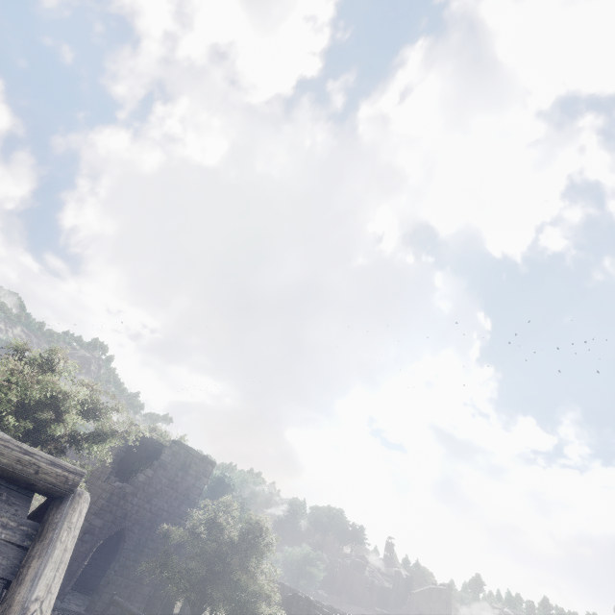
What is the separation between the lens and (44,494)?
168 inches

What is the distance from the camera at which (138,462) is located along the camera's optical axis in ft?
83.0

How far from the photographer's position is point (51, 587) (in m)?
3.29

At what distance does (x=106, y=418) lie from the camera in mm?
15219

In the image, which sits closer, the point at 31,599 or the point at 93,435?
the point at 31,599

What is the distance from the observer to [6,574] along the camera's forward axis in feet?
10.8

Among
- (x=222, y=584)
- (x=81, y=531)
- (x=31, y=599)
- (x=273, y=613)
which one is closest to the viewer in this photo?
(x=31, y=599)

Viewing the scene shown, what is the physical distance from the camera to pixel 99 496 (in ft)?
66.0

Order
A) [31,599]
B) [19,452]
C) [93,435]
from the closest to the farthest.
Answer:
[31,599]
[19,452]
[93,435]

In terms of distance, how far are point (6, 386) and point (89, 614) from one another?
17250 mm

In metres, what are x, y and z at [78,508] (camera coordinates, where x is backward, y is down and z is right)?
(-4.23, 2.77, -3.16)

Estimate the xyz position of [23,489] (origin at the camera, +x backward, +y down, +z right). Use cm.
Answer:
(-420, 249, -388)

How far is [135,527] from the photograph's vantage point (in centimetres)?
1995

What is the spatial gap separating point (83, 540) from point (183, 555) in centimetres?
759

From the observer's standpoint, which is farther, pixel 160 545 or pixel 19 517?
pixel 160 545

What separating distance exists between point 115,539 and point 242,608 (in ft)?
45.3

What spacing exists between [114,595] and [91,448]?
6924 mm

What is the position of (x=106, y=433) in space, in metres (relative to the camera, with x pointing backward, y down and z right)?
(-14.07, 5.78, -9.21)

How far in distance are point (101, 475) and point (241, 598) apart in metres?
13.7

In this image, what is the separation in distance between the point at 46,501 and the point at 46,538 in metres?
0.98

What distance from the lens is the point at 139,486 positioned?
67.7 ft

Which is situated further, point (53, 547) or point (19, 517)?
point (19, 517)

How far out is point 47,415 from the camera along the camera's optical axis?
11516 millimetres
